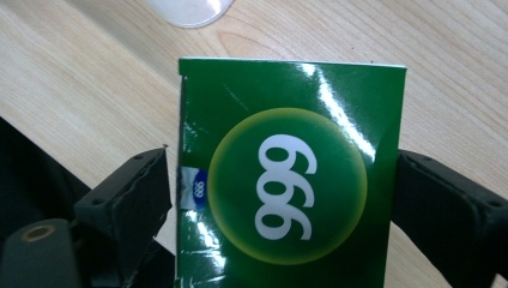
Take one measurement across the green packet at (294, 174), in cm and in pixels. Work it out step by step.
True size ≈ 6.7 cm
Edge pixels: (179, 172), (393, 177)
Size in the image = √((393 − 179)² + (177 − 172)²) = 214 px
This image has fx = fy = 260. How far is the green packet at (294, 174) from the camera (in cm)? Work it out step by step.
Depth = focal length × true size / size in the image = 260 × 6.7 / 214 = 8.1 cm
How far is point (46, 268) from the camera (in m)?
0.05
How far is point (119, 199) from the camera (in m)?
0.06
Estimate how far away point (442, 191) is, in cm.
6.8
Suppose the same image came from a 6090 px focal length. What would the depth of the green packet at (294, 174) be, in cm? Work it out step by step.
Depth = focal length × true size / size in the image = 6090 × 6.7 / 214 = 190.7 cm
